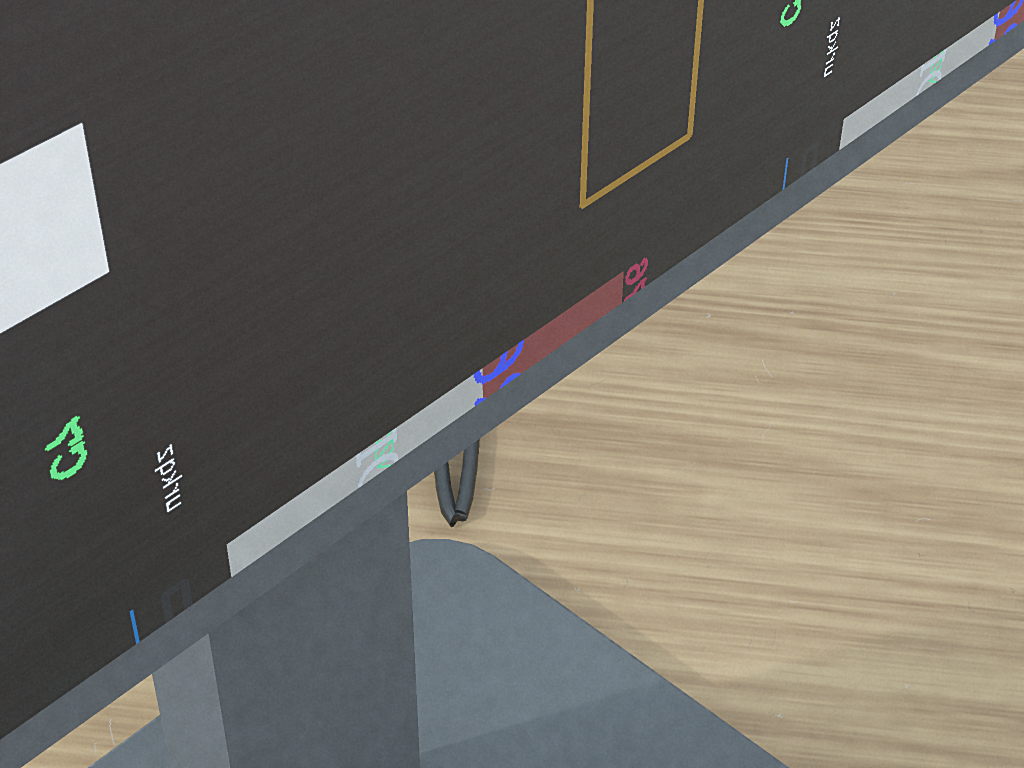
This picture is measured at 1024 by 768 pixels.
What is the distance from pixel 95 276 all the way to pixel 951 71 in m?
0.27

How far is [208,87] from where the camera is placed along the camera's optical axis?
11.29 inches

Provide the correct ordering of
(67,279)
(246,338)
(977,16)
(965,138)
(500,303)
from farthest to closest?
(965,138), (977,16), (500,303), (246,338), (67,279)

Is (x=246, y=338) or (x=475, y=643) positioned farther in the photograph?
(x=475, y=643)

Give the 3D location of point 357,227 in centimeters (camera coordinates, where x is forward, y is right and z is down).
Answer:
(33.0, -2.7, -2.8)

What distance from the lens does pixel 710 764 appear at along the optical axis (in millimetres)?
504

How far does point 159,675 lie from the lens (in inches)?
16.04

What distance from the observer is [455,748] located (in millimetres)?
507

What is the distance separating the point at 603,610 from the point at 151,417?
0.869ft

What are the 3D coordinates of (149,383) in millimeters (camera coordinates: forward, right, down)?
(309, -60, 0)

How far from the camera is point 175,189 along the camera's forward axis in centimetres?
29.2

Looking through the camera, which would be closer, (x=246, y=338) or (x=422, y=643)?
(x=246, y=338)

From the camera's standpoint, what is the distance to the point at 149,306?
0.986ft

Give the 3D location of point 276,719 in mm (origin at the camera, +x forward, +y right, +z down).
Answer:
(409, -51, 73)

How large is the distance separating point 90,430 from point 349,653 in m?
0.13

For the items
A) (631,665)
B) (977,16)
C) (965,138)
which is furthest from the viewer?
(965,138)

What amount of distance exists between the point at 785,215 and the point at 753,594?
150 mm

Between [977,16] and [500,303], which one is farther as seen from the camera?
[977,16]

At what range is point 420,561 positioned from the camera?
1.827 feet

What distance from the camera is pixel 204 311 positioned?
1.020 ft

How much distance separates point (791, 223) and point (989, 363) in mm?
97

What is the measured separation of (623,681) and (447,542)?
7.3 centimetres

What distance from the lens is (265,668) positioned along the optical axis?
396 mm
